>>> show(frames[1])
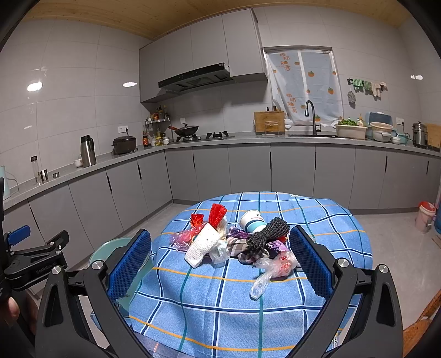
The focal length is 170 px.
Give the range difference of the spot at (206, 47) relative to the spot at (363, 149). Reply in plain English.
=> From the viewpoint, the spot at (206, 47) is farther than the spot at (363, 149) by approximately 0.446 metres.
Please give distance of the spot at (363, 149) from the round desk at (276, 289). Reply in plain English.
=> Straight-line distance, the spot at (363, 149) to the round desk at (276, 289): 1.589 metres.
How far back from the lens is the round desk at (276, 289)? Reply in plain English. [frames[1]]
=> The depth at the round desk at (276, 289) is 0.265 metres.
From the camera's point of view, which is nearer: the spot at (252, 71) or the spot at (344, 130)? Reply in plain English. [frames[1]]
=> Between the spot at (252, 71) and the spot at (344, 130), the one closer to the camera is the spot at (344, 130).
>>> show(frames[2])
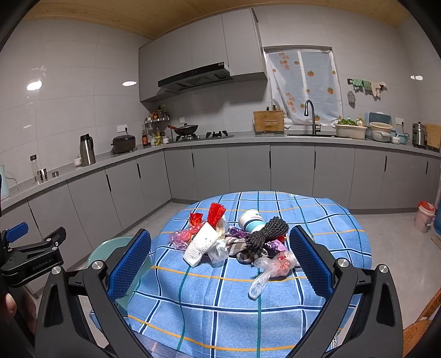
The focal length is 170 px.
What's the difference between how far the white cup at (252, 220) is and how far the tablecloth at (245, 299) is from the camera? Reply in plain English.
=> How much farther the white cup at (252, 220) is than the tablecloth at (245, 299) from the camera: 0.196 metres.
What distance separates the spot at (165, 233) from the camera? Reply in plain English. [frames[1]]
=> The depth at the spot at (165, 233) is 0.500 metres.
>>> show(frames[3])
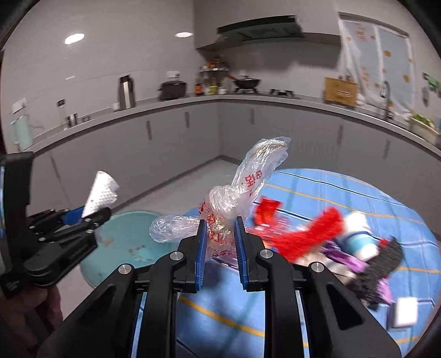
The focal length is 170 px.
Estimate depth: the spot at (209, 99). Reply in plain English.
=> Measured from the camera, the spot at (209, 99) is 1.560 metres away.
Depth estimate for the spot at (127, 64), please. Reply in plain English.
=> The range from the camera to the spot at (127, 64) is 1.244 metres.
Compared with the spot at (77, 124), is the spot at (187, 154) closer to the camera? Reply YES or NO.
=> NO
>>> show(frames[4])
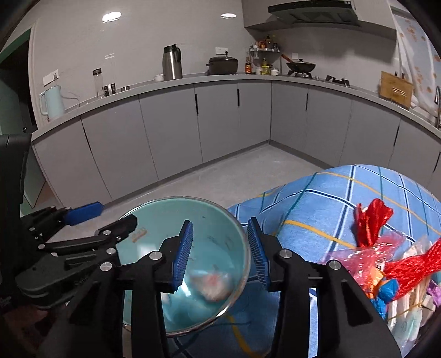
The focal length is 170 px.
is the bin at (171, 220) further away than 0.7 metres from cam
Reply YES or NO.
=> NO
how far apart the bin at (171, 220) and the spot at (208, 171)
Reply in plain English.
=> Taking depth into account, the bin at (171, 220) and the spot at (208, 171) are 1.177 metres apart.
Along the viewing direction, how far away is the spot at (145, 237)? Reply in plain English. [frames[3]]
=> Looking through the camera, the spot at (145, 237) is about 0.399 metres away.
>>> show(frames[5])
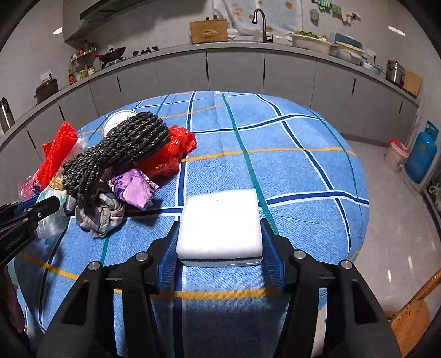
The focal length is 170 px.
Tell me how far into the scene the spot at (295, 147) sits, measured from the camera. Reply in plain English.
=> The spot at (295, 147) appears at a camera distance of 0.205 metres.
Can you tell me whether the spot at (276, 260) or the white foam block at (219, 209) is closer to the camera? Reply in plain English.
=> Looking at the spot at (276, 260) and the white foam block at (219, 209), what sits nearer the lens is the spot at (276, 260).
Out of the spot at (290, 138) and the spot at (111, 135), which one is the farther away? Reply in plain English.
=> Of the spot at (290, 138) and the spot at (111, 135), the one with the larger depth is the spot at (290, 138).
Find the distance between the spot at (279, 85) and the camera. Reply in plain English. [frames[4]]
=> The spot at (279, 85) has a depth from the camera of 1.355 metres.
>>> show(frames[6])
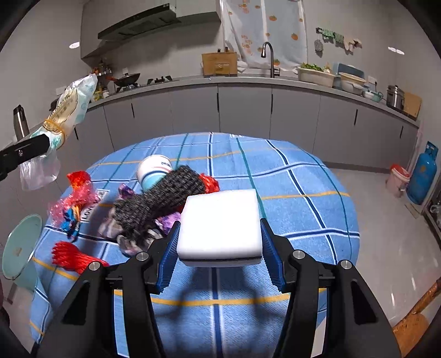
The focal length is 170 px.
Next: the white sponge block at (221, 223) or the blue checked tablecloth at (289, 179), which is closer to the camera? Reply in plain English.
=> Between the white sponge block at (221, 223) and the blue checked tablecloth at (289, 179), the lens is nearest to the white sponge block.
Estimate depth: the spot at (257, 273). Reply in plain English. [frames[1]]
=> The estimated depth of the spot at (257, 273) from the camera is 0.327 metres.
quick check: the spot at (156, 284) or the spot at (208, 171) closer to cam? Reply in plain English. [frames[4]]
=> Checking the spot at (156, 284) against the spot at (208, 171), the one with less depth is the spot at (156, 284).
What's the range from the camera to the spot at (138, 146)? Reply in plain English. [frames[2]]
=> From the lens, the spot at (138, 146) is about 2.215 metres away.
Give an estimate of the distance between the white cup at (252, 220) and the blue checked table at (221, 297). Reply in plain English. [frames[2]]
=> distance from the white cup at (252, 220) to the blue checked table at (221, 297) is roughly 0.233 metres
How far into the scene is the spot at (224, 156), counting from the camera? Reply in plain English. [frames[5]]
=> The spot at (224, 156) sits 0.207 metres from the camera.
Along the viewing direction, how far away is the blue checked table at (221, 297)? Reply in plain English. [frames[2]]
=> From where the picture was taken, the blue checked table at (221, 297) is about 0.265 metres away.
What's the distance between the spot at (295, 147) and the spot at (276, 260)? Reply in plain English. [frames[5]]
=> As the crow flies, the spot at (295, 147) to the spot at (276, 260) is 0.171 metres.
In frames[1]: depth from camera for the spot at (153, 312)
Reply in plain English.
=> Seen from the camera, the spot at (153, 312) lies at a depth of 0.270 metres.
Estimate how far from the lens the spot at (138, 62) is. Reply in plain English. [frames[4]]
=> Relative to the camera, the spot at (138, 62) sits at a depth of 1.135 metres.
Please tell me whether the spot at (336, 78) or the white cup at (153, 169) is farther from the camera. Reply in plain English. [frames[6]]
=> Comparing the spot at (336, 78) with the white cup at (153, 169), the object at greater depth is the spot at (336, 78).
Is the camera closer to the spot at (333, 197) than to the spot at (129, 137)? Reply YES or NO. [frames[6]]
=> YES
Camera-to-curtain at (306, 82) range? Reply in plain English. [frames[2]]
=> Seen from the camera, the curtain at (306, 82) lies at a depth of 1.665 metres.
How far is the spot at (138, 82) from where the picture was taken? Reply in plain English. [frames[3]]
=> Along the camera's viewing axis, the spot at (138, 82) is 1.437 metres out.
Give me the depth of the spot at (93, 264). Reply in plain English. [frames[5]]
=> The photo places the spot at (93, 264) at a depth of 0.061 metres.
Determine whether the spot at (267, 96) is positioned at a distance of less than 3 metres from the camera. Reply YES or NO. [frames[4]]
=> YES
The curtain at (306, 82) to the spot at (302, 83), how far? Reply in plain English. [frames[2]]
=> A string stretched from the curtain at (306, 82) to the spot at (302, 83) would measure 0.046 metres.
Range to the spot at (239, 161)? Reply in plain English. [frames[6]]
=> The distance between the camera and the spot at (239, 161) comes out to 0.364 metres.
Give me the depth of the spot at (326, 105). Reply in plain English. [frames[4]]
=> The z-distance from the camera to the spot at (326, 105) is 1.079 metres.
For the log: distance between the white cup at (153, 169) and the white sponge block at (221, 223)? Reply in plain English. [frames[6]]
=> The estimated distance from the white sponge block at (221, 223) to the white cup at (153, 169) is 0.188 metres.
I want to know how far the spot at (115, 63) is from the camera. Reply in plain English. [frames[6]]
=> The spot at (115, 63) has a depth from the camera of 1.553 metres.
